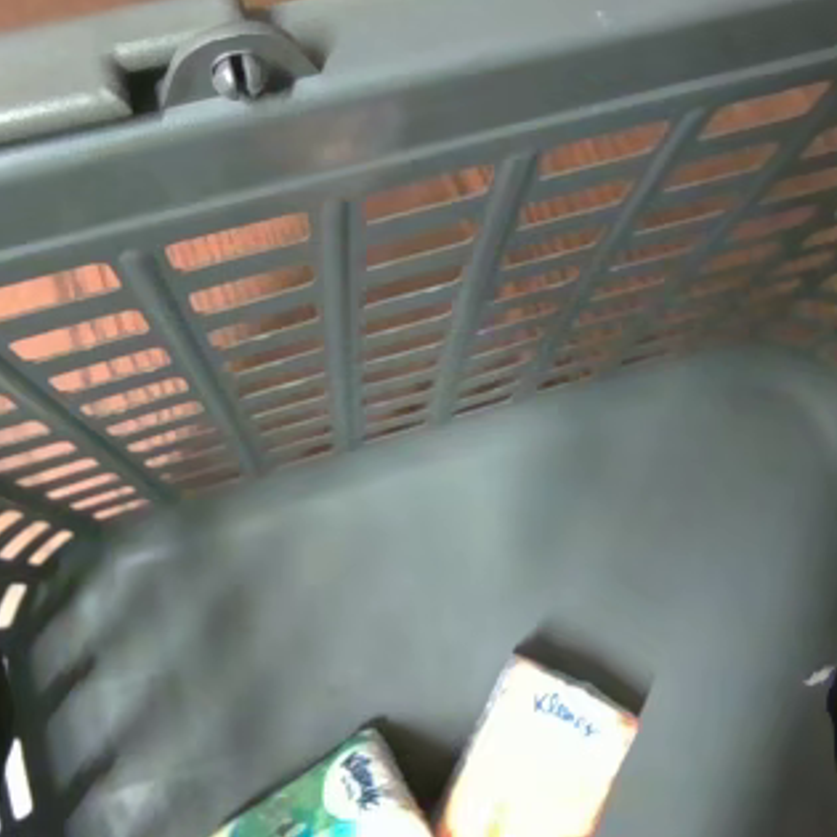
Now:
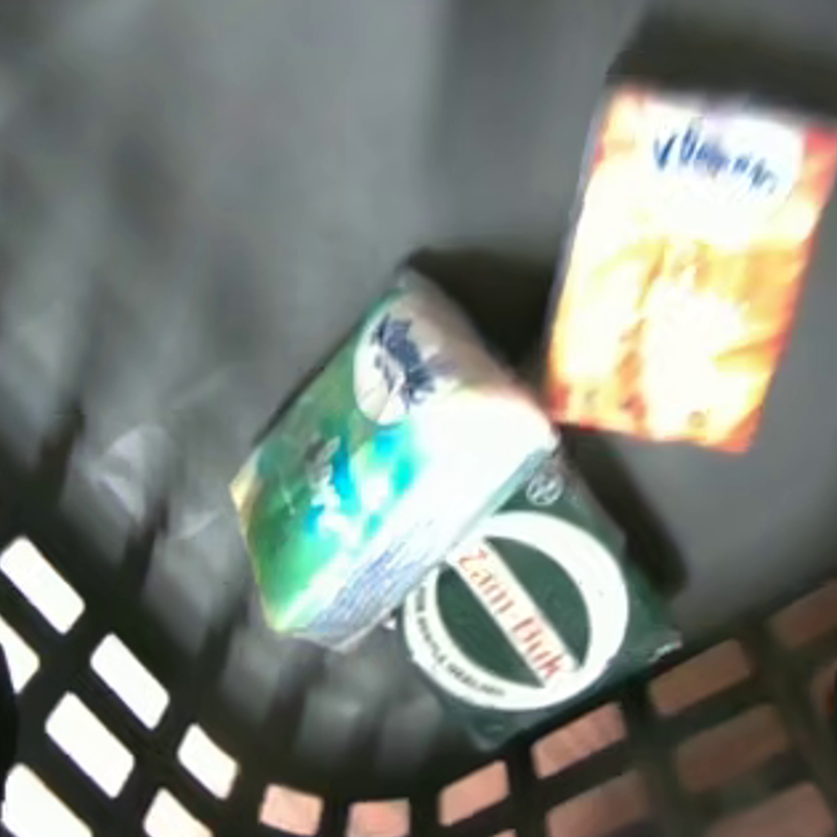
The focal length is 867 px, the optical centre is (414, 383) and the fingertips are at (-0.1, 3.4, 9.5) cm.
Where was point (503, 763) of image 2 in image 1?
out of view
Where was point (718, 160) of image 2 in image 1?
[568, 715]
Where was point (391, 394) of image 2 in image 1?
[350, 802]
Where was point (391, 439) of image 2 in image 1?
[344, 831]
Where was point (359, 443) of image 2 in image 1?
[321, 828]
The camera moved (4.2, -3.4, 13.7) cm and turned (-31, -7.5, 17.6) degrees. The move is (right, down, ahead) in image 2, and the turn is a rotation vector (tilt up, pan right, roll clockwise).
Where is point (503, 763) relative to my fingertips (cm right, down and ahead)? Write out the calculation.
Same point in image 1: out of view, so can't triangulate
Depth by eye ≈ 24.0 cm
Right of the camera = (x - centre x) · depth / focal length = (503 - 414) · 24.0 / 867 = 2.5 cm
Down from the camera = (y - centre y) · depth / focal length = (763 - 383) · 24.0 / 867 = 10.5 cm
Offset = (right, down, depth) - fingertips = (2.5, 10.5, 24.0) - (-0.1, 3.4, 9.5) = (2.6, 7.1, 14.5) cm
Between the fingers? no
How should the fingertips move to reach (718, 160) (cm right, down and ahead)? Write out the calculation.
Same point in image 1: (568, 715)
Lens distortion: small, but the point shifts too little to triangulate reliably
Depth by eye ≈ 17.6 cm
Right of the camera = (x - centre x) · depth / focal length = (718 - 414) · 17.6 / 867 = 6.2 cm
Down from the camera = (y - centre y) · depth / focal length = (160 - 383) · 17.6 / 867 = -4.5 cm
Offset = (right, down, depth) - fingertips = (6.2, -4.5, 17.6) - (-0.1, 3.4, 9.5) = (6.3, -7.9, 8.1) cm
Between the fingers? no
